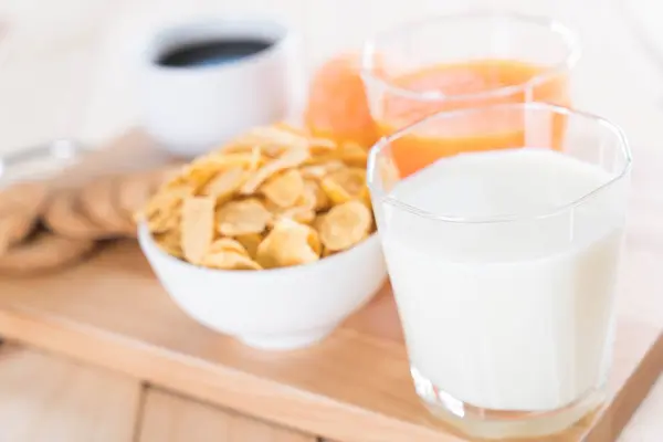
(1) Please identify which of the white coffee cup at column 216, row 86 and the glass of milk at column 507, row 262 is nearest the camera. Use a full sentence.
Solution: The nearer to the camera, of the white coffee cup at column 216, row 86 and the glass of milk at column 507, row 262, is the glass of milk.
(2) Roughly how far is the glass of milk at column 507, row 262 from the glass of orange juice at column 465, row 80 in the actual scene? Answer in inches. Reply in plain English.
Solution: Straight-line distance, the glass of milk at column 507, row 262 to the glass of orange juice at column 465, row 80: 6.0 inches.
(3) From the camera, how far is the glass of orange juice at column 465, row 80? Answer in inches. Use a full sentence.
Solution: Relative to the camera, the glass of orange juice at column 465, row 80 sits at a depth of 24.9 inches.
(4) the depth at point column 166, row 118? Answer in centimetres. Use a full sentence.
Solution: The camera is separated from point column 166, row 118 by 71.9 centimetres.
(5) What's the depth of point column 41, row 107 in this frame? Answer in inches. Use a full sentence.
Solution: Along the camera's viewing axis, point column 41, row 107 is 34.8 inches out.
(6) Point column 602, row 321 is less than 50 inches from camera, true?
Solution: Yep
